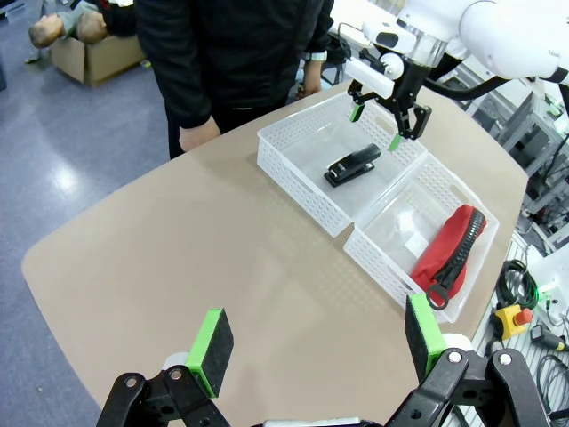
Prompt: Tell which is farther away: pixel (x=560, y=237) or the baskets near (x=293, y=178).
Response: Pixel (x=560, y=237) is further away.

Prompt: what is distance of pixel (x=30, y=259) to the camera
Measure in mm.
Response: Its depth is about 372 millimeters.

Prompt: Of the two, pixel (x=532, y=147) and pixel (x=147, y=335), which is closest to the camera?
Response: It looks like pixel (x=147, y=335) is nearer.

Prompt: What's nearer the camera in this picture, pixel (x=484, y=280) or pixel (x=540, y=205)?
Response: It looks like pixel (x=484, y=280) is nearer.

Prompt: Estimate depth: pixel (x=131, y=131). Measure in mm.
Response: It's 1696 millimeters away.

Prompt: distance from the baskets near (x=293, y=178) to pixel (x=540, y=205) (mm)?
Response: Estimated: 2650 millimeters.

